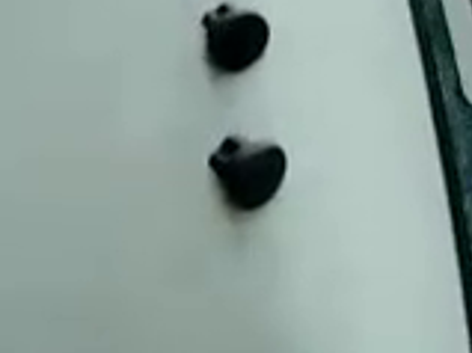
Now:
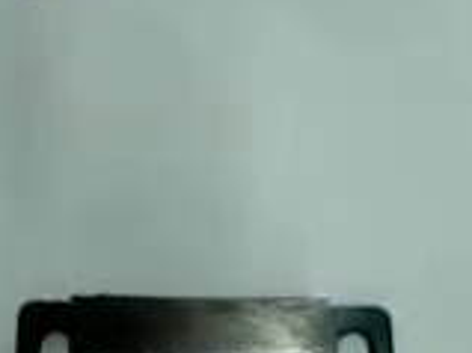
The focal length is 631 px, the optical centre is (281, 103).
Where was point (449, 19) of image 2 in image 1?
out of view
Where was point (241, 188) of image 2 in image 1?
out of view
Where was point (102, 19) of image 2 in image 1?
out of view
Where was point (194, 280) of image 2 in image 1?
out of view
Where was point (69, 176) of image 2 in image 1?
out of view
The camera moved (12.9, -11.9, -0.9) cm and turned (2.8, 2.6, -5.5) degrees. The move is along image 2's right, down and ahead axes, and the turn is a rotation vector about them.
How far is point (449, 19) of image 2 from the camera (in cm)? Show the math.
Same point in image 1: out of view, so can't triangulate
Depth ≈ 29.1 cm
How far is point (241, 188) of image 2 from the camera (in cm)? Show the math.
Same point in image 1: out of view, so can't triangulate
Depth ≈ 24.5 cm
